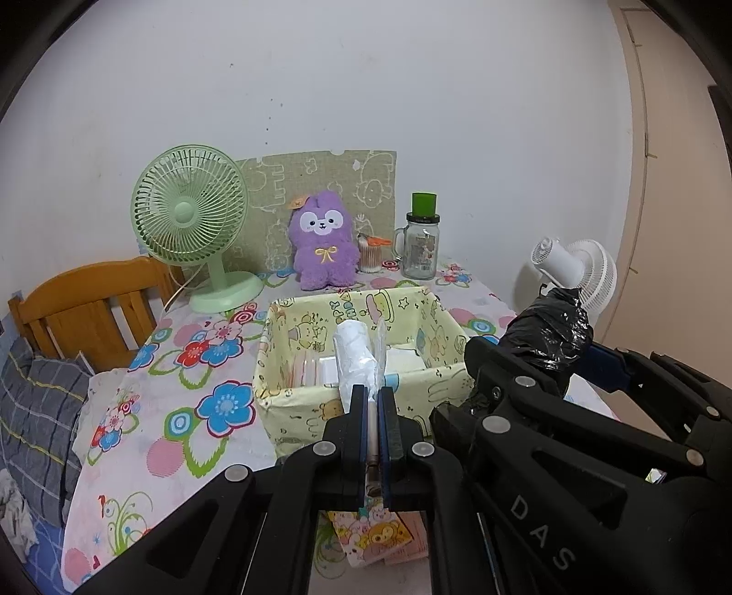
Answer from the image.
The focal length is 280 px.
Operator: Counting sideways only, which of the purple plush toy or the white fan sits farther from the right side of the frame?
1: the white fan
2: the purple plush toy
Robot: 2
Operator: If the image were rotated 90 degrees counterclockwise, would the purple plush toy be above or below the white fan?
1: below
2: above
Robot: 1
